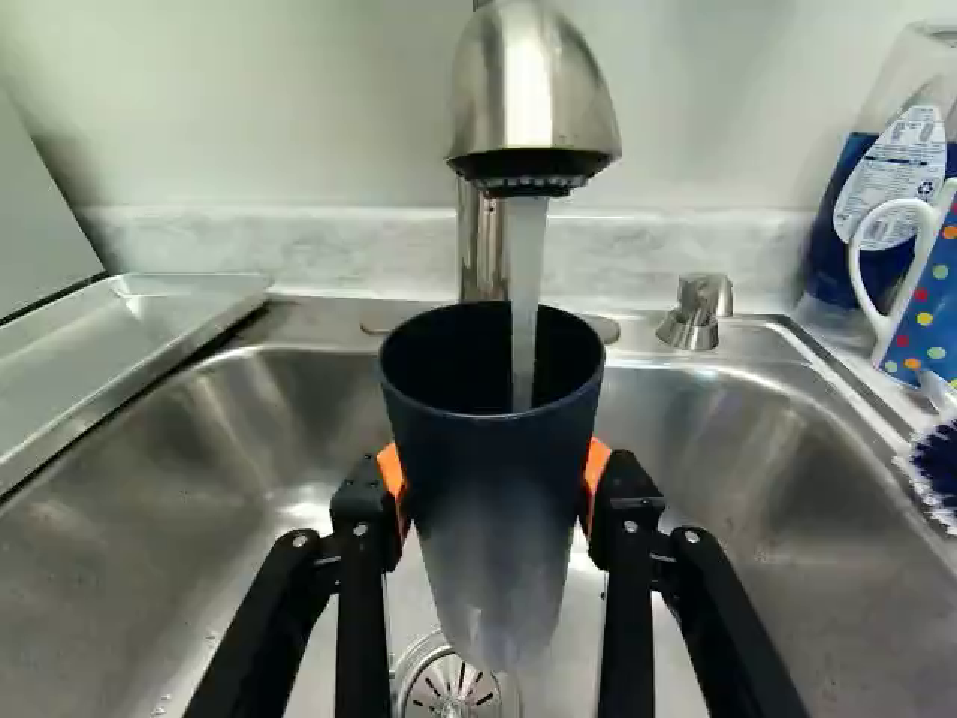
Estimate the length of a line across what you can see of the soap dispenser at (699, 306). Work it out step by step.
True size ≈ 7.2 cm
Endpoints: (681, 349), (715, 273)
Apparent size = √((715 − 681)² + (349 − 273)²) = 83 px
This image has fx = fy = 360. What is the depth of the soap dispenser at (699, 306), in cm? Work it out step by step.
Distance from the camera = focal length × true size / apparent size = 360 × 7.2 / 83 = 31.2 cm
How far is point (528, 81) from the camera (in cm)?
8.8
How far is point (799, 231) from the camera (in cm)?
35.1
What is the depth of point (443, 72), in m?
0.330
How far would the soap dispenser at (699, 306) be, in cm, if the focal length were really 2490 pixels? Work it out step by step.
Distance from the camera = focal length × true size / apparent size = 2490 × 7.2 / 83 = 216.0 cm
